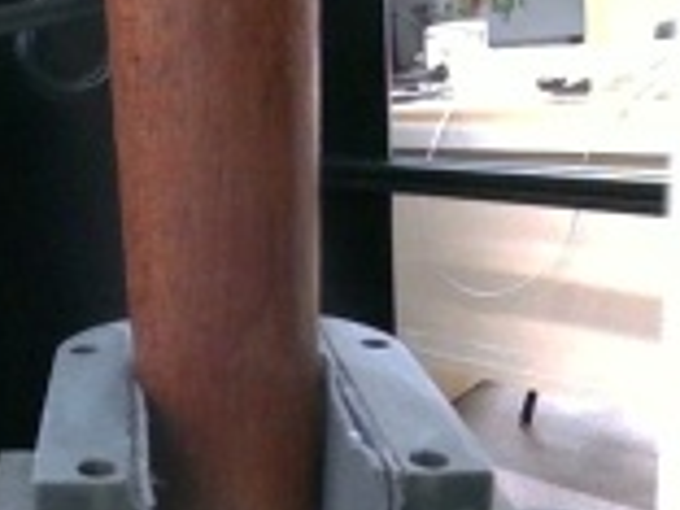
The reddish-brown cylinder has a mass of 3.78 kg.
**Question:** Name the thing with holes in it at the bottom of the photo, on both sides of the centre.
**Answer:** grey gripper jaws

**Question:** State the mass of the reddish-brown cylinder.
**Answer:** 3.78 kg

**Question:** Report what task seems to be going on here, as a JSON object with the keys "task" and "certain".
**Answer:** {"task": "gripping or positioning around an upright brown cylinder", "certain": false}

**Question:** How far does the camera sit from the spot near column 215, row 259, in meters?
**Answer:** 0.09 metres

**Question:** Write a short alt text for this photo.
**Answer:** A reddish-brown upright cylinder stands between two grey jaws, with a bright, blurry desk in the background.

